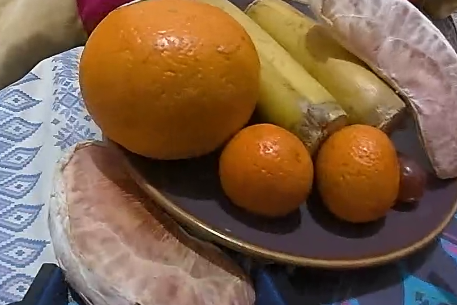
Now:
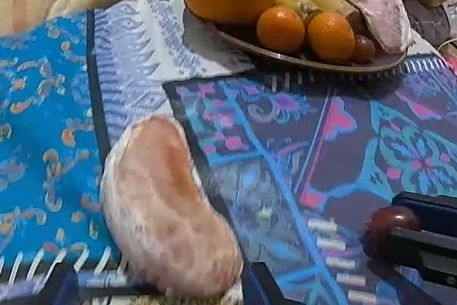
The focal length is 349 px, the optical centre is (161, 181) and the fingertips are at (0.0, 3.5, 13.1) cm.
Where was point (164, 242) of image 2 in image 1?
out of view
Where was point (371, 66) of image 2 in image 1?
[416, 216]
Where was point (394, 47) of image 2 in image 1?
[453, 169]
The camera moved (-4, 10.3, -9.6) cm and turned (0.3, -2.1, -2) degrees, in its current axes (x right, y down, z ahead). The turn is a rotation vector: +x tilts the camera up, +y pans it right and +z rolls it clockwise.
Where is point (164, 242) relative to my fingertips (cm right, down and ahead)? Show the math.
Same point in image 1: out of view, so can't triangulate
Depth by eye ≈ 12.7 cm
Right of the camera = (x - centre x) · depth / focal length = (164 - 161) · 12.7 / 349 = 0.1 cm
Down from the camera = (y - centre y) · depth / focal length = (242 - 181) · 12.7 / 349 = 2.2 cm
From the fingertips = (right, down, depth) - fingertips = (0.1, 2.2, 12.7) - (0.0, 3.5, 13.1) = (0.1, -1.3, -0.4) cm
Between the fingers? maybe
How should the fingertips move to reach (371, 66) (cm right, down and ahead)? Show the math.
Same point in image 1: (416, 216)
Lens distortion: too large to triangulate
Depth by eye ≈ 21.3 cm
Right of the camera ≈ 15.4 cm
Down from the camera ≈ -8.5 cm
From the fingertips = (right, down, depth) - fingertips = (15.4, -8.5, 21.3) - (0.0, 3.5, 13.1) = (15.4, -12.0, 8.2) cm
Between the fingers? no
